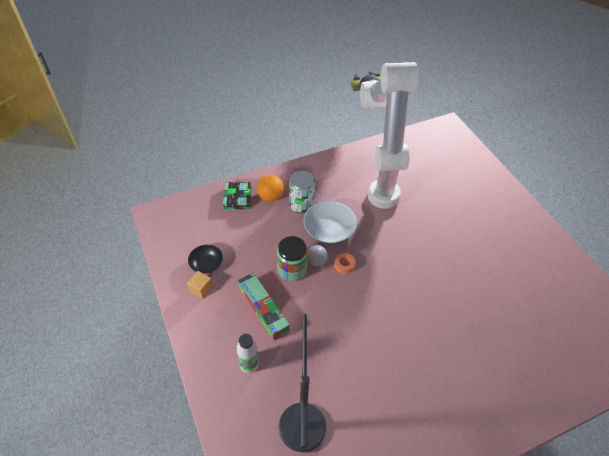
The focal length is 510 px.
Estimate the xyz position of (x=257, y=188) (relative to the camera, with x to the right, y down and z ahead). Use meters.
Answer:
(-0.137, -0.115, 1.502)

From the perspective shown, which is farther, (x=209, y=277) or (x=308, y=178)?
(x=308, y=178)

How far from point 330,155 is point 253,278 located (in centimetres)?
54.3

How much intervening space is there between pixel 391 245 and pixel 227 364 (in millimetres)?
555

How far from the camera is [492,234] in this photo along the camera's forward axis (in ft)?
4.84

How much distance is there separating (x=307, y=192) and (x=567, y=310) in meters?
0.75

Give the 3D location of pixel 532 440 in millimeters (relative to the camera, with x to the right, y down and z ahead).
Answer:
(499, 466, 1125)

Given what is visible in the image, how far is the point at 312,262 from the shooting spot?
136.3 cm

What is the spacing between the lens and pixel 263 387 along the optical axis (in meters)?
1.19

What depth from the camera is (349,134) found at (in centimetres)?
267.2

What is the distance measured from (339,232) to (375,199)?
0.499ft

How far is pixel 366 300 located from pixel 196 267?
1.510 ft

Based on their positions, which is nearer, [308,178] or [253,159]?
[308,178]

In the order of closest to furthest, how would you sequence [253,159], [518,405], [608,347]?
1. [518,405]
2. [608,347]
3. [253,159]

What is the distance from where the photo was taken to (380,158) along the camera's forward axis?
1.39 meters

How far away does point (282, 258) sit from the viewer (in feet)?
4.24

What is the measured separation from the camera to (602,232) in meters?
2.30

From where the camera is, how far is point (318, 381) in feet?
3.92

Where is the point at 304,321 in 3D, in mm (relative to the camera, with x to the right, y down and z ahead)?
(1, 185, 1010)

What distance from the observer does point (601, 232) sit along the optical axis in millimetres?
2301

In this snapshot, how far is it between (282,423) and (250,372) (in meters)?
0.14

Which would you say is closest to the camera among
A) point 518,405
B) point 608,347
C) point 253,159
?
point 518,405
